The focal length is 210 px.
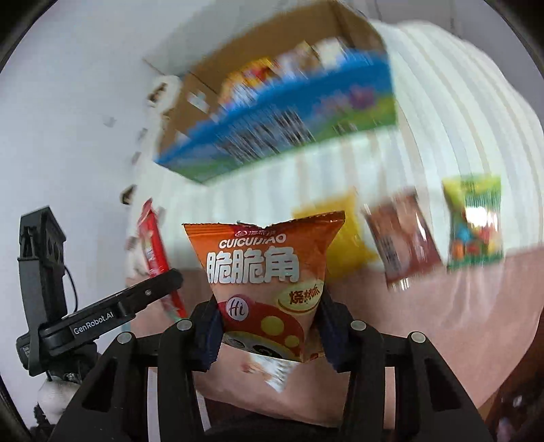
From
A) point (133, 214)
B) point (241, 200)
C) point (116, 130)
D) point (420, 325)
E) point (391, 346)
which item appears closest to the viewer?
point (391, 346)

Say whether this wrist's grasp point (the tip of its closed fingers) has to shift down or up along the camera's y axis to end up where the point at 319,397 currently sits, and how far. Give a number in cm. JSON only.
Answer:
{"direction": "down", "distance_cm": 18.4}

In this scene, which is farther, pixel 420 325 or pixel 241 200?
pixel 241 200

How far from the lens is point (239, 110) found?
20.6cm

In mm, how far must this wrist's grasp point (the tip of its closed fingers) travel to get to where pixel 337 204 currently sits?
133

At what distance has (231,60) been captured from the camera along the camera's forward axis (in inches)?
13.03

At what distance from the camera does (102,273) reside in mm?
789

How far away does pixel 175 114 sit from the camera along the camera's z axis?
0.989ft

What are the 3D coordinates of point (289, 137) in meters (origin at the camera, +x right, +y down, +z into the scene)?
(0.023, -0.116, 0.248)

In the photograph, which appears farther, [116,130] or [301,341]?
[116,130]

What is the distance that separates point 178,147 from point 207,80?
247 mm

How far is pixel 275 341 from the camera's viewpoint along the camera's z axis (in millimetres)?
84

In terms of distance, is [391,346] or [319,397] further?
[319,397]

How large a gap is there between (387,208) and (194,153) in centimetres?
25.9

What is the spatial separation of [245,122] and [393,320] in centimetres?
27.7

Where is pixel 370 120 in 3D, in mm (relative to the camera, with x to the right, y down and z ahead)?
(118, -129, 207)

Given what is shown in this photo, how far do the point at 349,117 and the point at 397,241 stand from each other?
0.488 feet

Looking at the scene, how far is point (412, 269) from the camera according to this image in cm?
17.3

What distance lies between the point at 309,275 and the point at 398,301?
158mm

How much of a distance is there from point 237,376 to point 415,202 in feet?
1.133

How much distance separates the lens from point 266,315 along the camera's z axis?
0.084 meters

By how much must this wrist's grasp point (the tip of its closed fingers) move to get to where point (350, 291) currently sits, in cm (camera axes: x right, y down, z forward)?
(8.4, 3.0, 7.9)

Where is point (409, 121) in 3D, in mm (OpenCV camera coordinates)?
(160, -124, 181)

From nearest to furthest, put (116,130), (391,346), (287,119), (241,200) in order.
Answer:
1. (391,346)
2. (287,119)
3. (241,200)
4. (116,130)

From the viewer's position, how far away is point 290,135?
246 mm

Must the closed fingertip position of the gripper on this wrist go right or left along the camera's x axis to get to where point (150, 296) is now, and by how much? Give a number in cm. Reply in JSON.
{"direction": "left", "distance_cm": 9.0}

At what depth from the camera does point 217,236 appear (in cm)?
9.8
